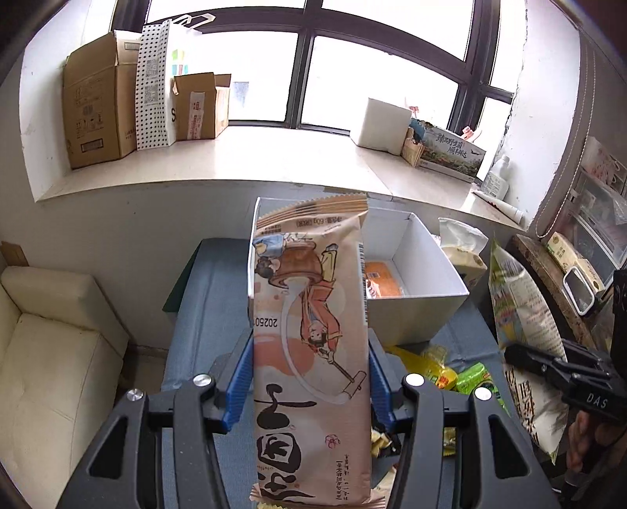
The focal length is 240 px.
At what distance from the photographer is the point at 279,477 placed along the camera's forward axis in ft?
0.246

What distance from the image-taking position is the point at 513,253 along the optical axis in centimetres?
56.9

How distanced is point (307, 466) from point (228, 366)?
2.38 inches

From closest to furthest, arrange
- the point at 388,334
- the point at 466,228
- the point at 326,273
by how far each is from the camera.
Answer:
the point at 326,273 → the point at 388,334 → the point at 466,228

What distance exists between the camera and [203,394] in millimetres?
71

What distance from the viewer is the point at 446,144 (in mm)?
629

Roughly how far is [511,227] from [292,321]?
29.35 inches

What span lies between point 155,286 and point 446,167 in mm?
991

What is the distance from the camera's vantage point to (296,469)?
8.3 centimetres

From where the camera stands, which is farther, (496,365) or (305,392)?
(496,365)

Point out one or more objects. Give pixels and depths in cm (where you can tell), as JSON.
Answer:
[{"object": "dotted paper bag", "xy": [153, 86]}, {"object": "long pink-beige snack packet", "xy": [309, 333], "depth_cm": 10.7}, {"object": "cream sofa", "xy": [51, 352]}, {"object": "white box", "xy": [431, 250], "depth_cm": 36.7}, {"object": "orange packet", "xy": [382, 278], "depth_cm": 42.5}]

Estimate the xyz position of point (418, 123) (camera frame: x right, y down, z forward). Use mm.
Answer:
(358, -488, 623)

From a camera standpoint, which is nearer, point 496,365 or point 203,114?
point 496,365

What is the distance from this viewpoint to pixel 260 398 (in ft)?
0.318

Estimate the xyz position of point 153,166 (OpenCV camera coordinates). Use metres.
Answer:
(-0.349, -0.234, 0.416)

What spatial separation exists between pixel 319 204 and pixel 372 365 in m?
0.092

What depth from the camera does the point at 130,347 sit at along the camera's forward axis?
74.9 centimetres

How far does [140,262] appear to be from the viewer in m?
0.479
